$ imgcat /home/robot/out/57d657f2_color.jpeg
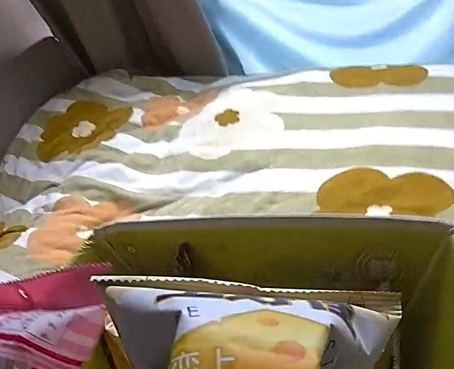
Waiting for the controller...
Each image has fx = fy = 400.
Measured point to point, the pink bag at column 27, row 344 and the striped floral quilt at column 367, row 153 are 81cm apart.
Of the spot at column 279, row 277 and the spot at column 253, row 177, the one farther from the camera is the spot at column 253, row 177.
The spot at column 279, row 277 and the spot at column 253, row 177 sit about 61cm from each other.
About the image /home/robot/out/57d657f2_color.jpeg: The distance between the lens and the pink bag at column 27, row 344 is 16cm.
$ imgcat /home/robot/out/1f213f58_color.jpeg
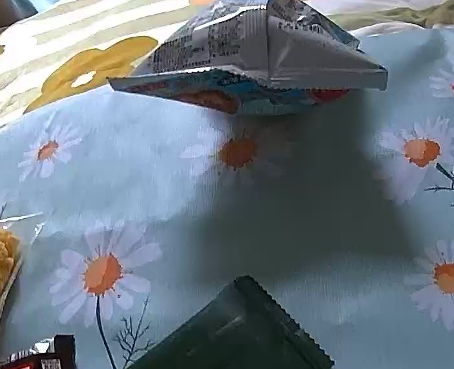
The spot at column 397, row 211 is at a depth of 18cm.
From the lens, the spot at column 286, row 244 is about 18cm away.
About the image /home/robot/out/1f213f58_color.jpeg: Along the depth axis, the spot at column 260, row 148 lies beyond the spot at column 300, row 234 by 4cm.
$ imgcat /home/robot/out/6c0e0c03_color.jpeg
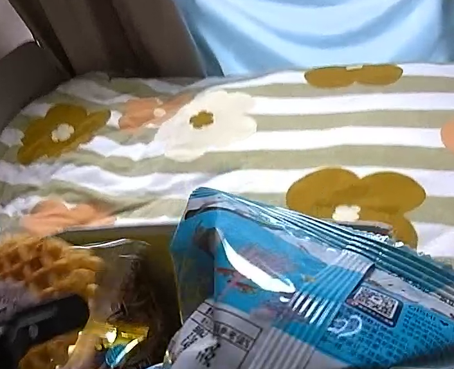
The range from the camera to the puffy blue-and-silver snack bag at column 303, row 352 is 8cm.
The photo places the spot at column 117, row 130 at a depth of 122cm.
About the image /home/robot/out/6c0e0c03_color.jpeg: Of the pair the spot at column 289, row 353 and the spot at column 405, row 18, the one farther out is the spot at column 405, row 18.
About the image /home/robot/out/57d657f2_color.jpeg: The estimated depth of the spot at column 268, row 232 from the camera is 29cm.
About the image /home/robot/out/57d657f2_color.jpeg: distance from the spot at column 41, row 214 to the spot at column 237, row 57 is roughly 106cm
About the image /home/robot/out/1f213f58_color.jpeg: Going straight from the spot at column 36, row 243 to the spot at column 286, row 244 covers 15cm.
